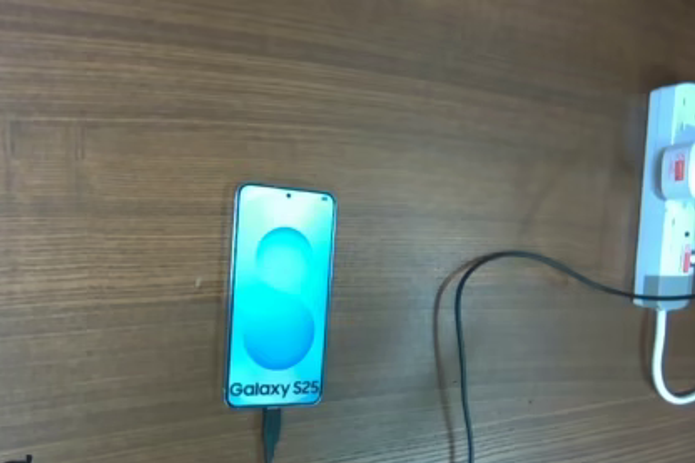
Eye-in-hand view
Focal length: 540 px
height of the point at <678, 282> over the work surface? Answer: ~25 mm
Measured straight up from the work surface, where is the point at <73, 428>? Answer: ~0 mm
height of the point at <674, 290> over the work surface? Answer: ~24 mm
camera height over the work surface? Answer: ~341 mm
